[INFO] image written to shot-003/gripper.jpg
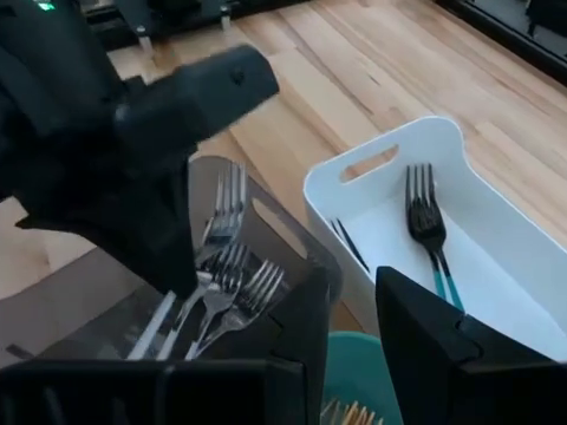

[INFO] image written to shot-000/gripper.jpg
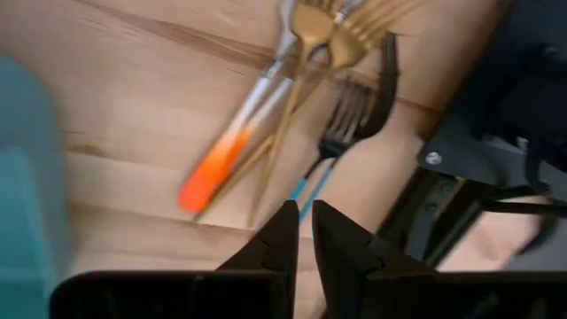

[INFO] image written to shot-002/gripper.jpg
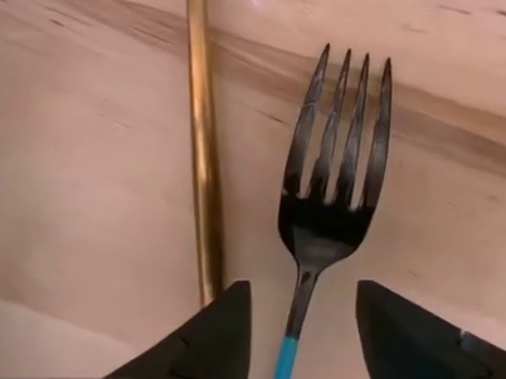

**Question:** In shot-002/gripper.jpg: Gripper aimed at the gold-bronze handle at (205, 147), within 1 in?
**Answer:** Nope

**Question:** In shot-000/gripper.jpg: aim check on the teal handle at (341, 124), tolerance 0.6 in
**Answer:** Nope

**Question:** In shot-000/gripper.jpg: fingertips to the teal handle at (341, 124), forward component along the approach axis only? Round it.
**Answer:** The teal handle at (341, 124) is 4 in ahead.

